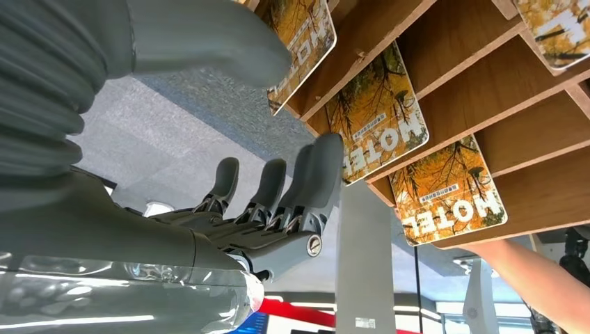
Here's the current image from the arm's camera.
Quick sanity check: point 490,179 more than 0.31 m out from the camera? no
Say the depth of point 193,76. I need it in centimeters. 107.9 cm
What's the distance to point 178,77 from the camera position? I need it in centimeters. 108.6 cm
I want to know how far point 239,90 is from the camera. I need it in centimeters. 113.8 cm
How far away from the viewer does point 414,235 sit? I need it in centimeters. 16.4 cm
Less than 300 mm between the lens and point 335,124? yes
